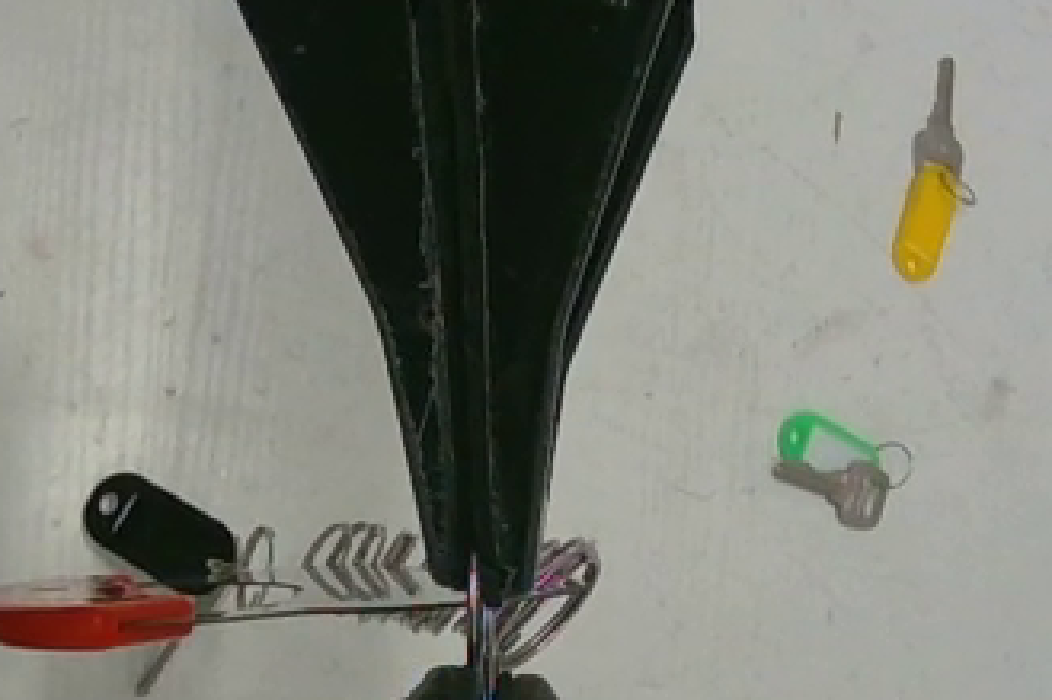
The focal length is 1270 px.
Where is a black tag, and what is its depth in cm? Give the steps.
Position in the image: (171, 541)
Opposite edges: (90, 495), (226, 572)
Span in the image = sqrt((226 - 90)^2 + (572 - 495)^2) = 156 px
Real span ≈ 4.3 cm
Distance from the camera = focal length * real span / span in the image = 1270 * 4.3 / 156 = 35.0 cm
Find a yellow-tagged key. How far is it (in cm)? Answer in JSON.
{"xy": [938, 190], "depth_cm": 50.0}
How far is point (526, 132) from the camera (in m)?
0.11
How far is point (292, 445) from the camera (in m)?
0.38
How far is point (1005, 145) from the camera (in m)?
0.52
